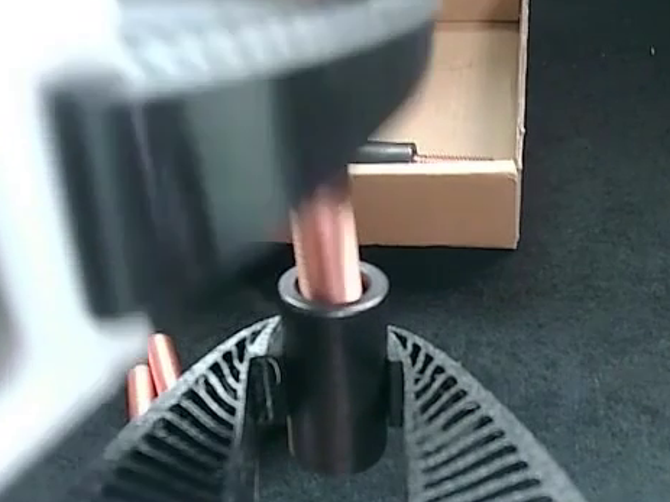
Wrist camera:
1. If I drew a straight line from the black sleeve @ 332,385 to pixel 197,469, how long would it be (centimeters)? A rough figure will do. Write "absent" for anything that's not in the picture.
around 3cm
